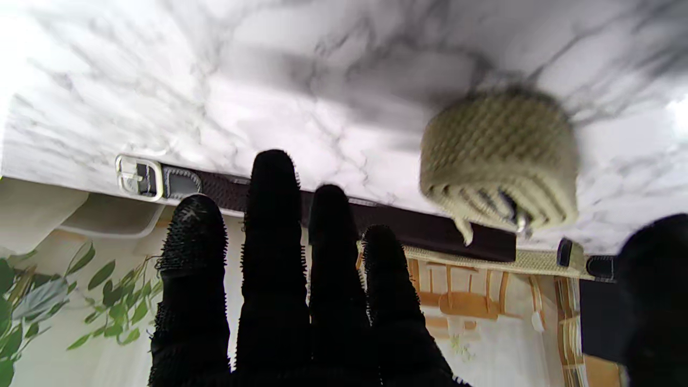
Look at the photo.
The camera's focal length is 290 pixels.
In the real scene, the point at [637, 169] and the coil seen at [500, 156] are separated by 11.5cm, point to point.
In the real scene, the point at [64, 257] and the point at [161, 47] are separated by 63.2cm, point to point.
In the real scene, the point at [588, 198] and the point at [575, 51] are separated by 16.8cm, point to point.
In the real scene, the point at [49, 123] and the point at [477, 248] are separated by 40.4cm, point to point.
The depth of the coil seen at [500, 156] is 10.8cm.
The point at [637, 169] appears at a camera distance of 15.8cm.
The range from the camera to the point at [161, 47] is 11.6cm.
